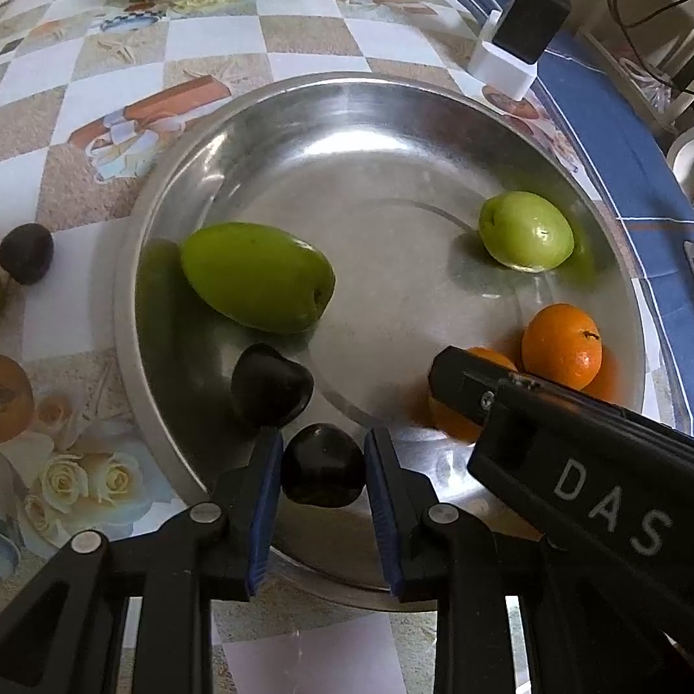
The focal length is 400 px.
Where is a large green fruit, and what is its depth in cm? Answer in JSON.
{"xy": [257, 276], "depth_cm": 13.2}
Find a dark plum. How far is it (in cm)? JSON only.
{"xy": [26, 254], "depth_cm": 13.3}
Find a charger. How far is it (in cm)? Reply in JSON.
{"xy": [525, 34], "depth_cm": 19.8}
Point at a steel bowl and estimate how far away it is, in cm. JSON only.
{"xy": [377, 79], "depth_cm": 16.9}
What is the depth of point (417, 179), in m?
0.192
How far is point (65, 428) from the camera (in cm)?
13.2
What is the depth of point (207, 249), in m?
0.134
